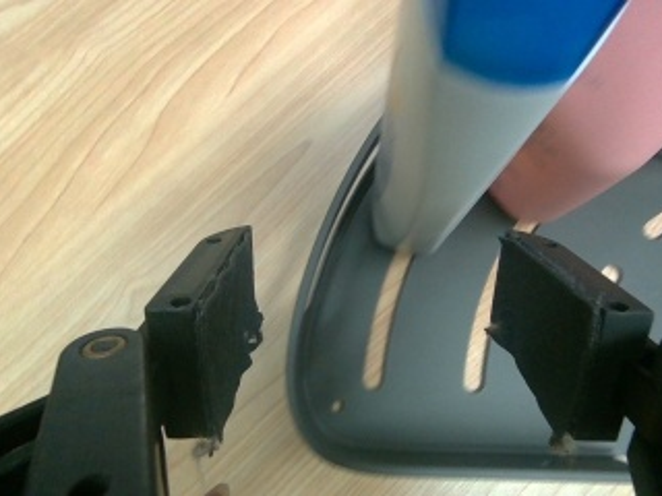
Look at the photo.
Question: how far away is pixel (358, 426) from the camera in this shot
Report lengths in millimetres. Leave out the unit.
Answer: 178

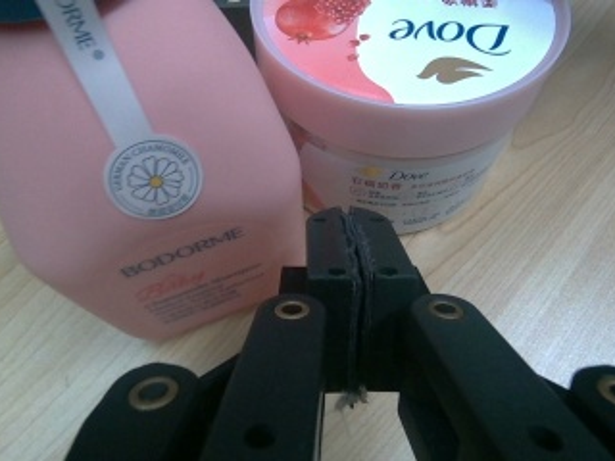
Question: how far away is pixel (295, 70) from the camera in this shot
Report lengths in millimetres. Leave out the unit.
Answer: 113

